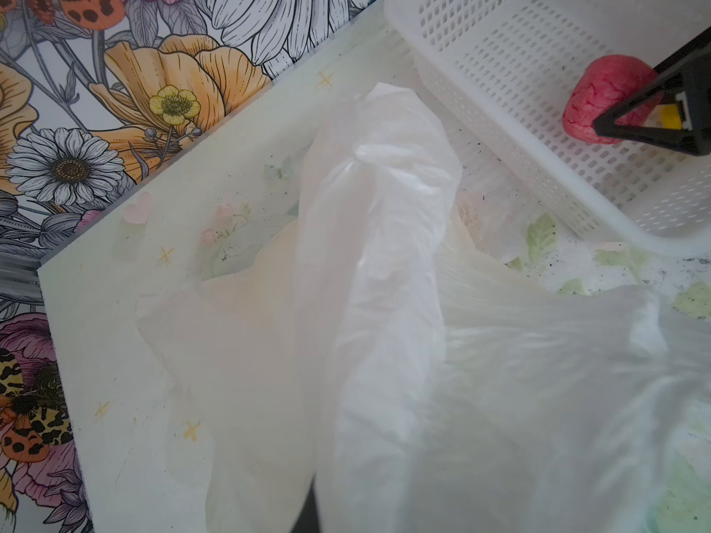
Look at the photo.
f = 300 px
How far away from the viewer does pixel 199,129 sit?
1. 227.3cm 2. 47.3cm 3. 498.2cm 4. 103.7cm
2. 47.3cm
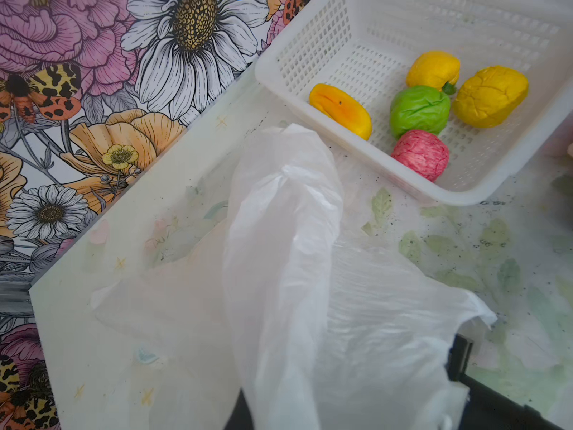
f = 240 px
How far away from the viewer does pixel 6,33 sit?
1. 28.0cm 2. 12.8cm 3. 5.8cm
1. 28.0cm
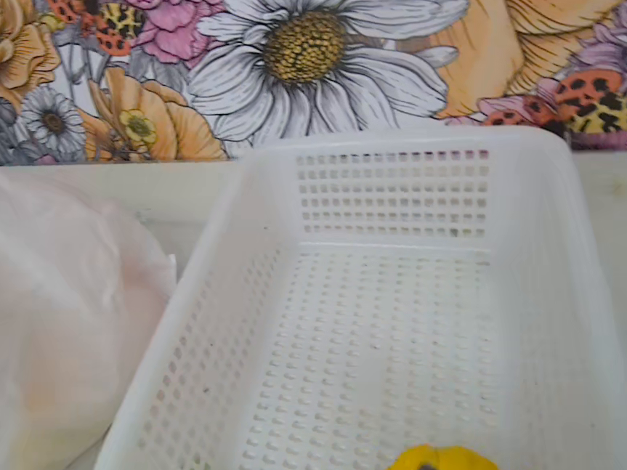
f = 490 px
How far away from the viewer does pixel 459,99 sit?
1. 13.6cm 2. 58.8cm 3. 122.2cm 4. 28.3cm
2. 58.8cm
